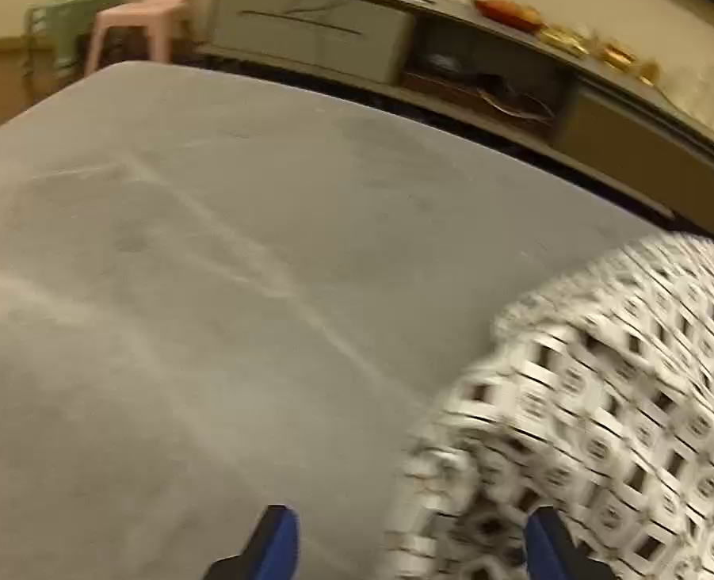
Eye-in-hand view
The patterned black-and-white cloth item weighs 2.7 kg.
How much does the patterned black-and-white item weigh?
2.7 kg

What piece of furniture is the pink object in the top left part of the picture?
A stool

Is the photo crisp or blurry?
The photo is somewhat blurry, as if the camera was moving.

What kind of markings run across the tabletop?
Pale, marble-like veins

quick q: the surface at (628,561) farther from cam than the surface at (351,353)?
Nope

